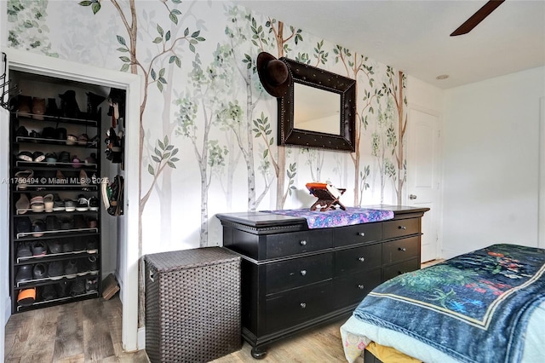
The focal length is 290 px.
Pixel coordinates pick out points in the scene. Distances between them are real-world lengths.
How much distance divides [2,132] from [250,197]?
1616mm

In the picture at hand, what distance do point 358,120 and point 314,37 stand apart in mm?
1021

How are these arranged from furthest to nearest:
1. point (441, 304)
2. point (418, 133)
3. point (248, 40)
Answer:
1. point (418, 133)
2. point (248, 40)
3. point (441, 304)

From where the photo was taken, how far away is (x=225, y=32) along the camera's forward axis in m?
2.32

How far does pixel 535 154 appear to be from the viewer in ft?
11.5

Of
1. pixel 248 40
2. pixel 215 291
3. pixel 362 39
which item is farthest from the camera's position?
pixel 362 39

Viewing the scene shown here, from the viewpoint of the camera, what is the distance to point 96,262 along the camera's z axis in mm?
2895

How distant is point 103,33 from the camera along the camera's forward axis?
1862 millimetres

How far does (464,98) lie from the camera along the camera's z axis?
4.12 metres

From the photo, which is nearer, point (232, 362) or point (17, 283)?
point (232, 362)

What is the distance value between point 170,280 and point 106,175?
84.6 inches

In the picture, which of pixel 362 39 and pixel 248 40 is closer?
pixel 248 40

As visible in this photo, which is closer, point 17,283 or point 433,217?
point 17,283

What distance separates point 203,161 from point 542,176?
3982mm

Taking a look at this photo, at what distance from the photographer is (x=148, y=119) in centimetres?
202

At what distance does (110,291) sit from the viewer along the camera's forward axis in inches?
113

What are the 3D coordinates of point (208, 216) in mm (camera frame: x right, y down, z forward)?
(-504, 277, 2254)

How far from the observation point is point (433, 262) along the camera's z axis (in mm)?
4137

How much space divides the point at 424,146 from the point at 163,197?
11.9ft

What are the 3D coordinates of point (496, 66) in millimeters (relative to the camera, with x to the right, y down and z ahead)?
(2713, -1395, 3473)

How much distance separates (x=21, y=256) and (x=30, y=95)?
160 cm

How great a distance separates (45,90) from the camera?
3.00 meters

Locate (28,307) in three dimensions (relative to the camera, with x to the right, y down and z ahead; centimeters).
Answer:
(-219, 113, 258)
